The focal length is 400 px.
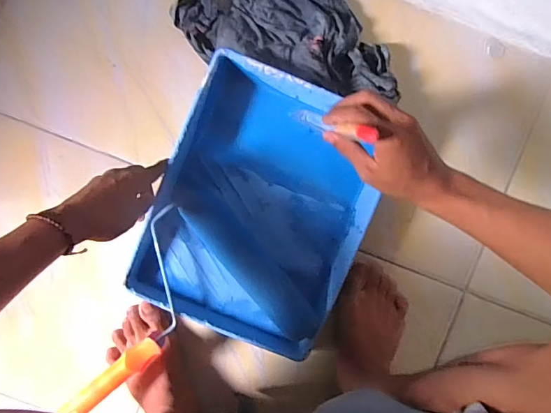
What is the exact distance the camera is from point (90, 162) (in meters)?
0.572

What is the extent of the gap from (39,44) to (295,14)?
14.37 inches

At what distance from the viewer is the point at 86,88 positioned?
570mm

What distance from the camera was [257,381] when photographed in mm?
596

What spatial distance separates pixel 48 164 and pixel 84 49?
17.3 cm

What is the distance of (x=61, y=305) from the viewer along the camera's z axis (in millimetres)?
612

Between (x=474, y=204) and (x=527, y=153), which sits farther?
(x=527, y=153)

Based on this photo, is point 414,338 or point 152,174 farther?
point 414,338

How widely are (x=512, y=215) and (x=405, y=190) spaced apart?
9.6cm

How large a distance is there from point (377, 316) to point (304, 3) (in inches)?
17.54

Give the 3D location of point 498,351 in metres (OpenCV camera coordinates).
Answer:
(0.186, 0.122, 0.347)

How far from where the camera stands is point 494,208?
38.1cm

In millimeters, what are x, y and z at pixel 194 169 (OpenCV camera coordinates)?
(-113, -52, 553)

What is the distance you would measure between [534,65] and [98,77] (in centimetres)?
62.2

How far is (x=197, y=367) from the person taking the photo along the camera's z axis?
584mm

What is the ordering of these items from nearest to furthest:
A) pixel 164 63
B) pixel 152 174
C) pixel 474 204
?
pixel 474 204, pixel 152 174, pixel 164 63

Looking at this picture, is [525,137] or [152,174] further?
[525,137]

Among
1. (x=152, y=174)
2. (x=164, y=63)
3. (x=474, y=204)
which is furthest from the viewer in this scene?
(x=164, y=63)

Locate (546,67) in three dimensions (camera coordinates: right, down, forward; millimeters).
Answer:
(381, -196, 588)

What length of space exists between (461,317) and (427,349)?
6.8cm

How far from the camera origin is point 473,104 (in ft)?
1.999

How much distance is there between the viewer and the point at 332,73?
566 millimetres

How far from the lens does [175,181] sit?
0.535 metres
